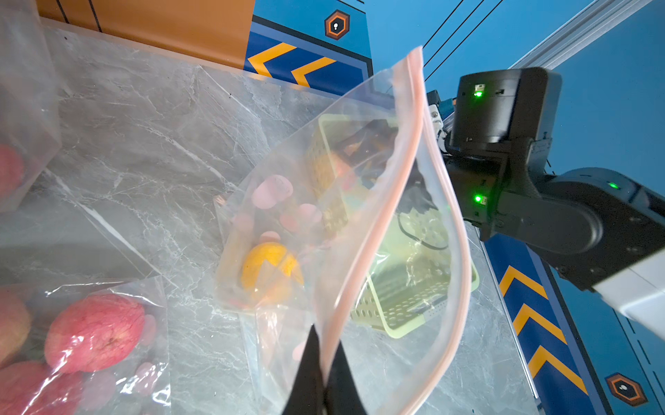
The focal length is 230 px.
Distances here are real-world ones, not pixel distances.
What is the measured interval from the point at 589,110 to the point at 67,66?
867mm

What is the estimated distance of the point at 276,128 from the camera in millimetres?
402

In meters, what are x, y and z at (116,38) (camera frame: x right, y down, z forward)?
(-0.302, -0.223, 0.337)

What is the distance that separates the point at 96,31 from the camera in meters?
0.334

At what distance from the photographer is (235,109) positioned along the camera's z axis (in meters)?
0.379

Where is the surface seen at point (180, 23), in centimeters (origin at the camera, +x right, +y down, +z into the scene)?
(-22.1, -25.7, 35.4)

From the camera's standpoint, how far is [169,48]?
38.4 cm

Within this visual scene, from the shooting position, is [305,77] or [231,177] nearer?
[231,177]

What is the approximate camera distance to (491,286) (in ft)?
1.694

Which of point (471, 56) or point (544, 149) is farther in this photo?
point (471, 56)

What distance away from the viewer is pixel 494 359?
0.445 meters

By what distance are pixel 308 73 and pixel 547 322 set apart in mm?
719

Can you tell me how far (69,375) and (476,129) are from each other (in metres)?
0.377

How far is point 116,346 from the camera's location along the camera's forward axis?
200 mm

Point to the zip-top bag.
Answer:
[342, 233]

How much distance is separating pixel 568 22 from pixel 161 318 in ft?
2.718

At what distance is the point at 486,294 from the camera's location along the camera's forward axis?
49.9 cm

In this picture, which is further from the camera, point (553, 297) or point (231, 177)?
point (553, 297)
